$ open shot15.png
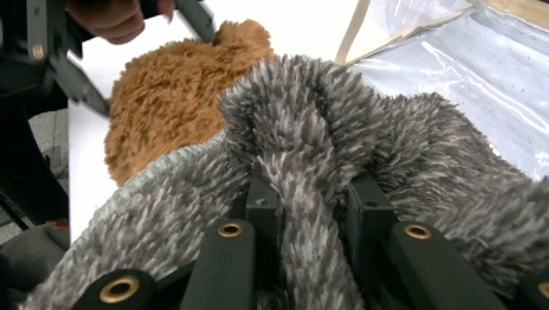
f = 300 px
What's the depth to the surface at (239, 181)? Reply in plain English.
The picture puts the surface at (239, 181) at a depth of 9.9 centimetres.
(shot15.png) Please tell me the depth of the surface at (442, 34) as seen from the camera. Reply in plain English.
Measured from the camera, the surface at (442, 34) is 34.4 centimetres away.
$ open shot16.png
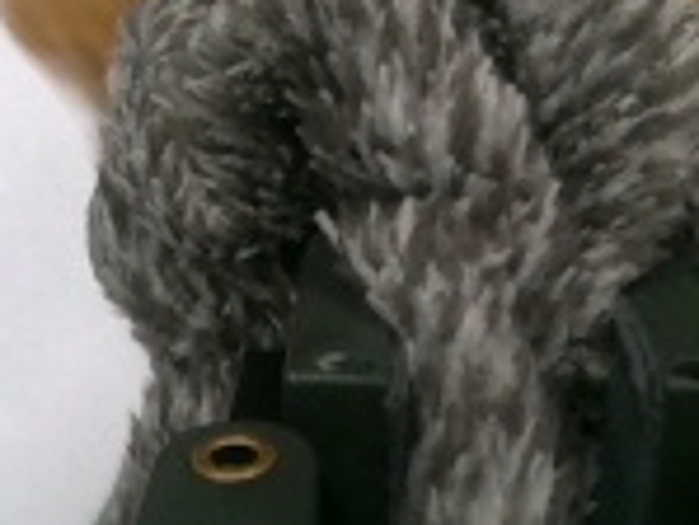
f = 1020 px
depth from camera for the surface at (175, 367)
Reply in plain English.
The depth of the surface at (175, 367) is 9.4 centimetres.
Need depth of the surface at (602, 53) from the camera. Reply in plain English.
The distance between the lens and the surface at (602, 53) is 9.0 centimetres.
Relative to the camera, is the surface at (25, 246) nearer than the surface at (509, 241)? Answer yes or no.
No.
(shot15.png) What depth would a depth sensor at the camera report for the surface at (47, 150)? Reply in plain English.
Seen from the camera, the surface at (47, 150) lies at a depth of 136.9 centimetres.
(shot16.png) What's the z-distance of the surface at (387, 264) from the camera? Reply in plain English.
The camera sees the surface at (387, 264) at a depth of 8.4 centimetres.
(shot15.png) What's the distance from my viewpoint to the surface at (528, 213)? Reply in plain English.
The estimated depth of the surface at (528, 213) from the camera is 7.2 centimetres.
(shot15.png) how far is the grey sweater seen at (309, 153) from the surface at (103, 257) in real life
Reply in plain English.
In the real scene, the surface at (103, 257) and the grey sweater seen at (309, 153) are separated by 6.3 centimetres, point to point.
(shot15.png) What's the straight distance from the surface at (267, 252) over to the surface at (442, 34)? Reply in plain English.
The segment joining the surface at (267, 252) and the surface at (442, 34) has a length of 37.1 centimetres.
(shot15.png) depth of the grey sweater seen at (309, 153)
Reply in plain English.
The distance between the lens and the grey sweater seen at (309, 153) is 8.5 centimetres.
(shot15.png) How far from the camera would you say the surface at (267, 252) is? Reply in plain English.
In camera coordinates, the surface at (267, 252) has a depth of 7.3 centimetres.
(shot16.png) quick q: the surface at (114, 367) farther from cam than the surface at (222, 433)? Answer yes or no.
Yes.
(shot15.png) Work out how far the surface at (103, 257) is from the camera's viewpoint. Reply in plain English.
The surface at (103, 257) is at a depth of 8.2 centimetres.
